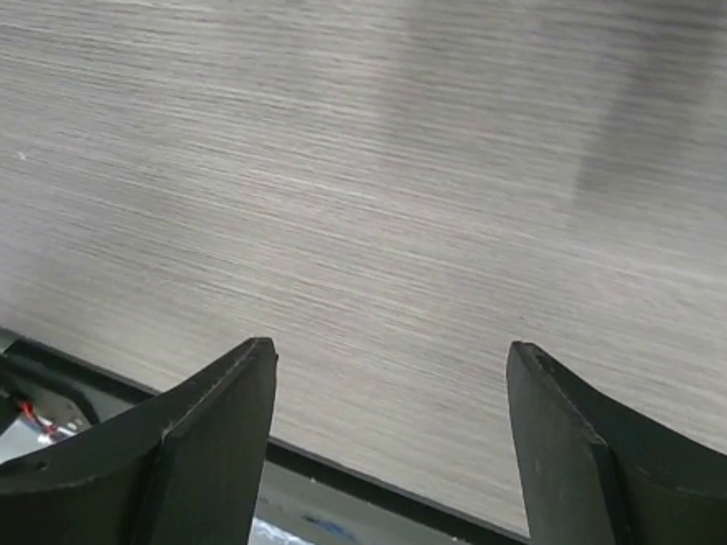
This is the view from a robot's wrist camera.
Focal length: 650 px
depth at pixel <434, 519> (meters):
0.36
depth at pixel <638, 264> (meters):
0.17
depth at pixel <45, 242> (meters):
0.33
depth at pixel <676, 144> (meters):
0.14
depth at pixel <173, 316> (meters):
0.32
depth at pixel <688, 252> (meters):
0.16
